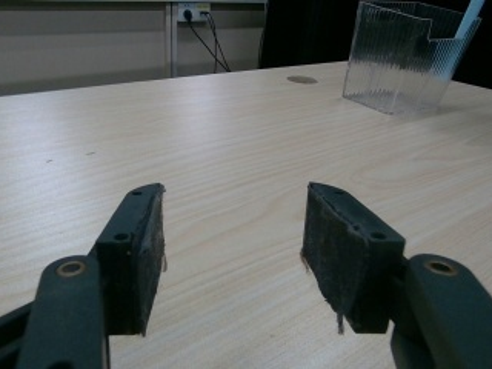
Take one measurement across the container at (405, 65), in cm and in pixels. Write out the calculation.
True size ≈ 12.2 cm
Edges: (353, 42), (459, 61)
Size in the image = √((459 - 353)² + (61 - 42)²) = 108 px
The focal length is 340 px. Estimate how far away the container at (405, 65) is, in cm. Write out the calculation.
Distance from the camera = focal length · true size / size in the image = 340 · 12.2 / 108 = 38.4 cm
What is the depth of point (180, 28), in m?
1.655
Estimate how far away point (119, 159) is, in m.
0.274
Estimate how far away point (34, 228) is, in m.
0.196
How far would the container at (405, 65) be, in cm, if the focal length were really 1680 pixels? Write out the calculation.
Distance from the camera = focal length · true size / size in the image = 1680 · 12.2 / 108 = 189.8 cm
